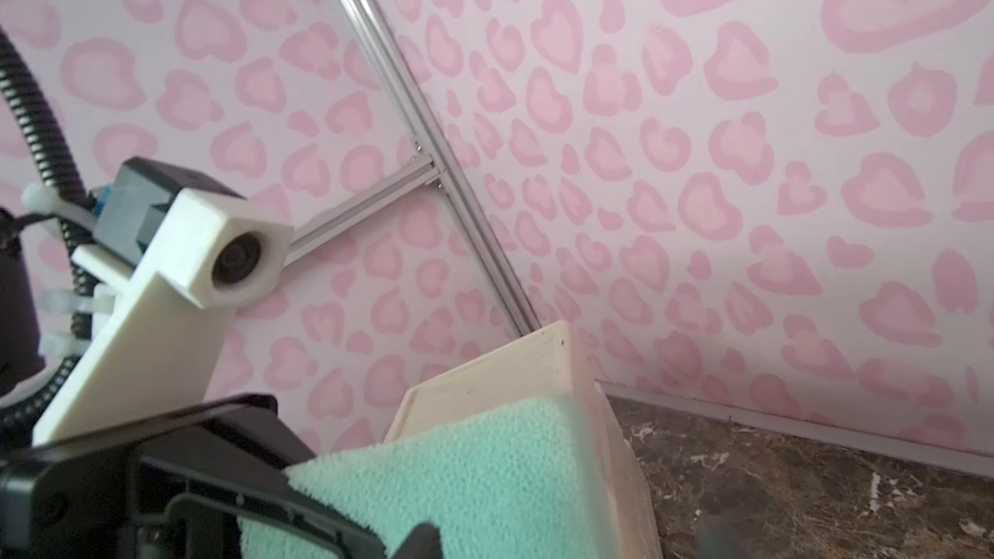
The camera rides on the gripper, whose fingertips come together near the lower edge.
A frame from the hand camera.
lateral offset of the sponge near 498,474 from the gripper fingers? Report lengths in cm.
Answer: left: 1.9
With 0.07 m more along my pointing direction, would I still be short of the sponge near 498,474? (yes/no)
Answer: no
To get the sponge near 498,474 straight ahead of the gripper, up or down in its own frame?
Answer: down
